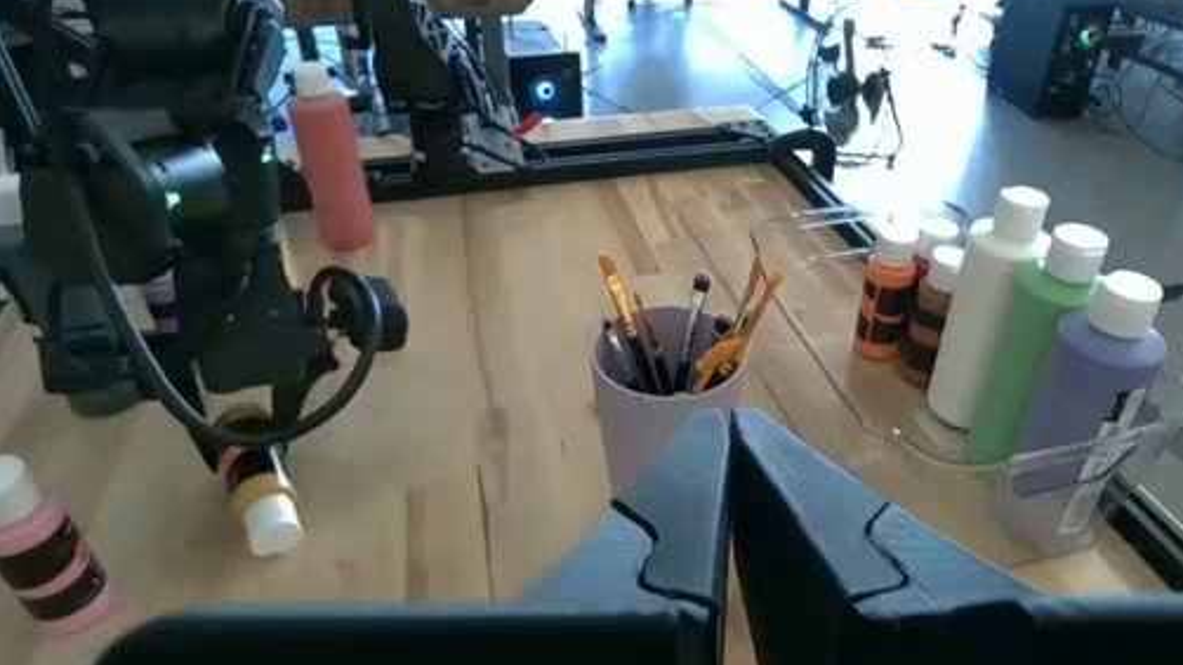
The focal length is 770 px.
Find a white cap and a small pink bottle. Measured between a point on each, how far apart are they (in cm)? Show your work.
White cap: pixel (1127, 298), depth ≈ 35.2 cm
Small pink bottle: pixel (27, 536), depth ≈ 35.2 cm
Gap in the image plane ≈ 52.5 cm
Depth gap = 35.2 - 35.2 = 0.0 cm
Total distance = √(gap in the image plane² + depth gap²) = √(52.5² + 0.0²) = 52.5 cm
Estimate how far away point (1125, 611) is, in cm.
3.5
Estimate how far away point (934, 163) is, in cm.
282.3
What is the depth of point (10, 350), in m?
0.57
